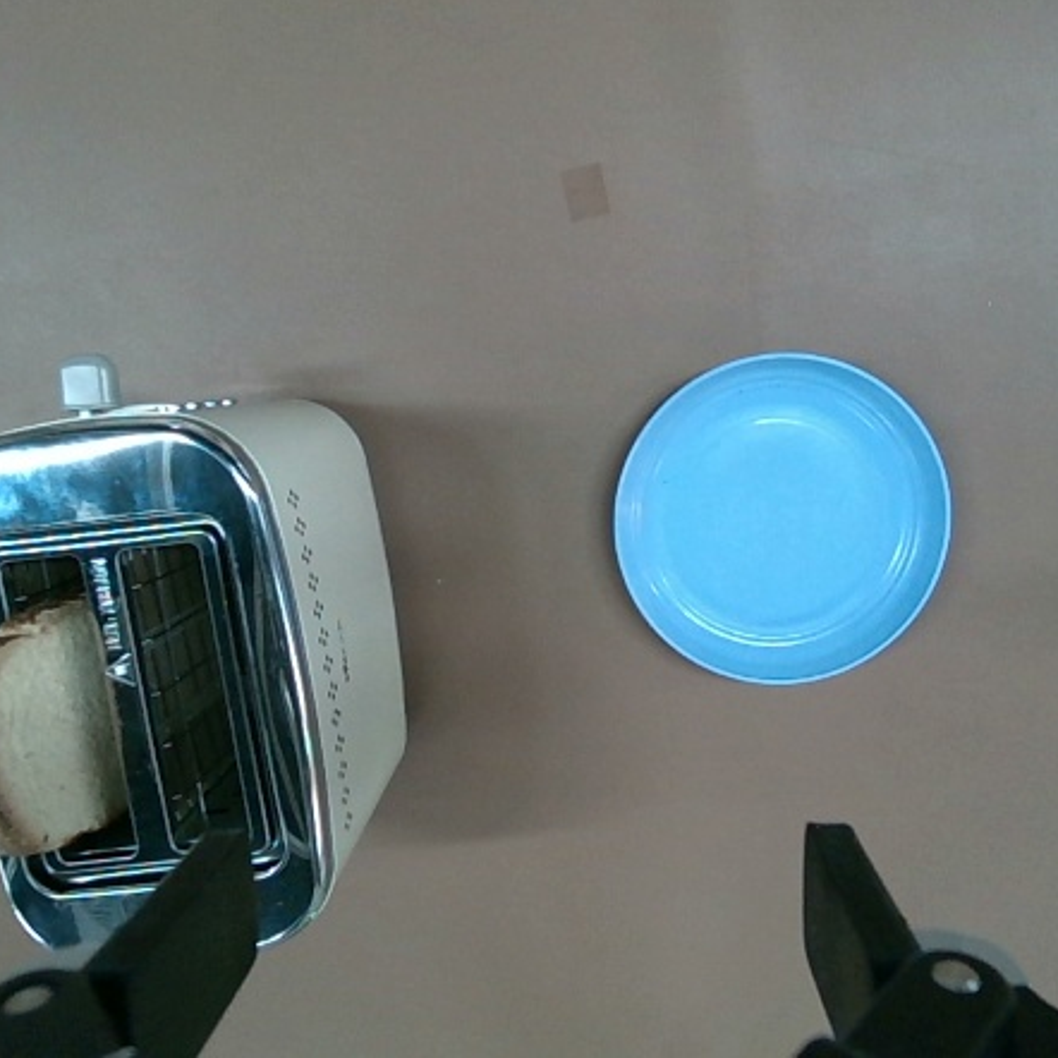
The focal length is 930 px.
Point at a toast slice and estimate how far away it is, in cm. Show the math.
Location: (25, 704)
Edge pixels: (10, 621), (49, 847)
Size in the image = √((49 − 10)² + (847 − 621)²) = 229 px
Actual size ≈ 9.6 cm
Distance = focal length × actual size / size in the image = 930 × 9.6 / 229 = 39.0 cm
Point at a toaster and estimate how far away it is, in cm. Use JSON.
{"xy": [211, 525], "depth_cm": 38.8}
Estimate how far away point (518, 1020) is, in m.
0.62
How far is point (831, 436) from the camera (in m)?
0.55
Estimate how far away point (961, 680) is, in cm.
58.4
